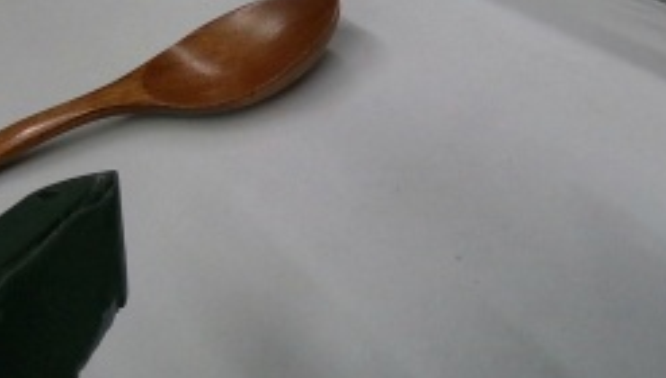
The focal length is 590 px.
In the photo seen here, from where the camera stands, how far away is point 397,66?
0.600 feet

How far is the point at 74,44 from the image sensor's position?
21.6 centimetres

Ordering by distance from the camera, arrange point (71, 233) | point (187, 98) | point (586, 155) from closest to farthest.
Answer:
point (71, 233)
point (586, 155)
point (187, 98)

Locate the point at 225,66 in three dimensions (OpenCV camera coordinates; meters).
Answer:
(-0.032, -0.037, 0.174)

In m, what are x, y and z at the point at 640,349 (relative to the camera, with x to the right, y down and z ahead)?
(0.064, 0.033, 0.123)

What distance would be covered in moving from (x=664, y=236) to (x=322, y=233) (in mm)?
81

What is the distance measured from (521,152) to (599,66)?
0.041 m

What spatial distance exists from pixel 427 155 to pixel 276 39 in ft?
0.190

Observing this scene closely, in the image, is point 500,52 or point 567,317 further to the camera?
point 500,52

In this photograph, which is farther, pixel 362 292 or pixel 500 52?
pixel 500 52

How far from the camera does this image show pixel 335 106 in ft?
0.581

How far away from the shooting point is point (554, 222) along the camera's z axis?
143 millimetres

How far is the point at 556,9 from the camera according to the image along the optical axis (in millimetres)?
187

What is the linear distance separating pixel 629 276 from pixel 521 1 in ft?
0.334

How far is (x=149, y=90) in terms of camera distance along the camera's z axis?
0.580 ft

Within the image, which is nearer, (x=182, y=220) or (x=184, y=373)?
(x=184, y=373)

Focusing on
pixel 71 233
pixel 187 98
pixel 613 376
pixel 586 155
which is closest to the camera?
pixel 71 233

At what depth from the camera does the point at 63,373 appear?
2.79 inches

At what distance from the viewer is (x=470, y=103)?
169 millimetres

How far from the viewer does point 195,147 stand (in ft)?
0.578

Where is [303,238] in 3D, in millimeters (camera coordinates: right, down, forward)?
(-7, 12, 151)

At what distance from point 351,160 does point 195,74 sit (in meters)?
0.055

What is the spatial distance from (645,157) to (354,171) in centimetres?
7.6
